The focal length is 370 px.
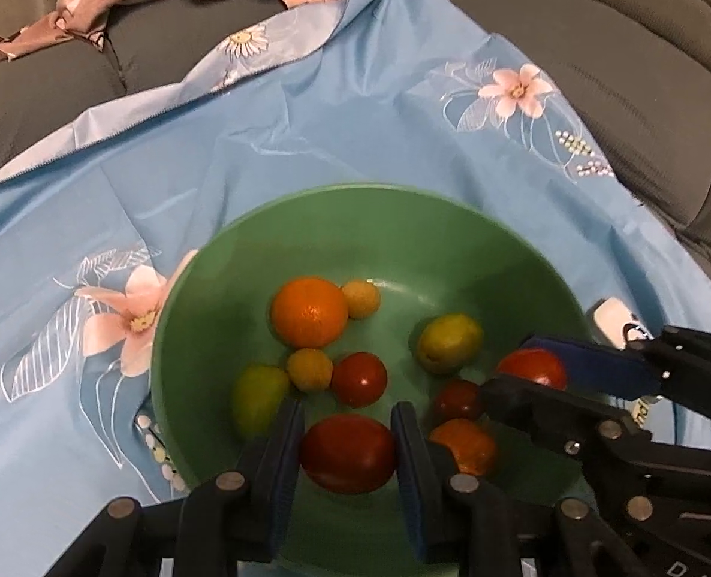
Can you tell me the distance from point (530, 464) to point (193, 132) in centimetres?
46.3

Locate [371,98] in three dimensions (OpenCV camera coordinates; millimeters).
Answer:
(25, -287, 501)

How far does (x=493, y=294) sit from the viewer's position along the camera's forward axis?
0.222 m

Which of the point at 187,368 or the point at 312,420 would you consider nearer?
the point at 187,368

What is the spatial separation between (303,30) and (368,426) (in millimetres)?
525

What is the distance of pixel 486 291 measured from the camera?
0.226 meters

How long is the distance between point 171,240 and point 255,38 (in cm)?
32.3

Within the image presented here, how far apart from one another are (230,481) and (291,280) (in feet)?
0.529

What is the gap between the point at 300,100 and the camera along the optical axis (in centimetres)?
42.9

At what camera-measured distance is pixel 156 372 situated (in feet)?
0.430

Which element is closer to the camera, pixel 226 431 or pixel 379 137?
pixel 226 431

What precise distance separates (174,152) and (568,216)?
44.9 cm

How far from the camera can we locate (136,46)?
35.2 centimetres

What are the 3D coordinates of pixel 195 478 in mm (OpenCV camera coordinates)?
(-56, 65, 107)

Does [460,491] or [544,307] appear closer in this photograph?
[460,491]

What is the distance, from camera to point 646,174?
449mm

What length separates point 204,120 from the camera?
408mm

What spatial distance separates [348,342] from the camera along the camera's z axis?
0.232m

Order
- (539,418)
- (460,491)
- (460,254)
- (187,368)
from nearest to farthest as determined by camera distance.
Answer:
(460,491) → (539,418) → (187,368) → (460,254)

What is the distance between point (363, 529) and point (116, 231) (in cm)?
30.4

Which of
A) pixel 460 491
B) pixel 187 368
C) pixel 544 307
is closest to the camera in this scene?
pixel 460 491

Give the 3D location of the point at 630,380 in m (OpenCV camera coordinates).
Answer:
(0.102, 0.031, 0.105)

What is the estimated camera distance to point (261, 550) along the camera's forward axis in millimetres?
60
